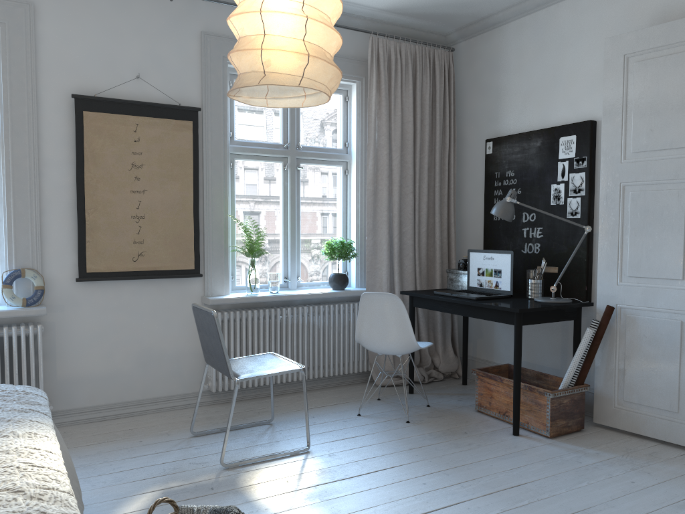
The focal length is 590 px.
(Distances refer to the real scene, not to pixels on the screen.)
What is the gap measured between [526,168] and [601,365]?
1.47 m

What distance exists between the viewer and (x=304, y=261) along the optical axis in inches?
181

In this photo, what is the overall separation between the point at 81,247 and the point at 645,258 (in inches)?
132

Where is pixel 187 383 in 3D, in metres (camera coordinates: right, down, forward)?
(-1.06, 0.79, 4.07)

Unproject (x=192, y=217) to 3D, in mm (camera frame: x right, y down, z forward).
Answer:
(-1005, -336, 3987)

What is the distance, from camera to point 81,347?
3.72 meters

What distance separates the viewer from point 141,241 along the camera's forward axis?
12.6 ft

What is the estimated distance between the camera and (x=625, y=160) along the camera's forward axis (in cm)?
346

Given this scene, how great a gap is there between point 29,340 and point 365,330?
6.55 ft

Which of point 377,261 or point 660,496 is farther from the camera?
point 377,261

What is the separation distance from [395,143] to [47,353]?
110 inches

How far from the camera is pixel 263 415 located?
3857 millimetres

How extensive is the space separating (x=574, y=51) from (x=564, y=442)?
2497 millimetres

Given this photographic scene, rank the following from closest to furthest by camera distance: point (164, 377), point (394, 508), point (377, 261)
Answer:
point (394, 508) < point (164, 377) < point (377, 261)

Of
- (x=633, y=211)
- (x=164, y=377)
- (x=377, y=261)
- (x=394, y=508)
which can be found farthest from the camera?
(x=377, y=261)

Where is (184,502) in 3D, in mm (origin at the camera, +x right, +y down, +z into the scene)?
(-697, 1037, 2626)

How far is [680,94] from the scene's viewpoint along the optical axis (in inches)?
127

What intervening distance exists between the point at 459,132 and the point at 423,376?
6.61ft

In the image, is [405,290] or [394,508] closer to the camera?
[394,508]

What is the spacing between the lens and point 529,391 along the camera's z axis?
3558 millimetres

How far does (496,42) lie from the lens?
178 inches

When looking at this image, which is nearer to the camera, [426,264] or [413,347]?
[413,347]

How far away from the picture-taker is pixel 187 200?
3960 mm
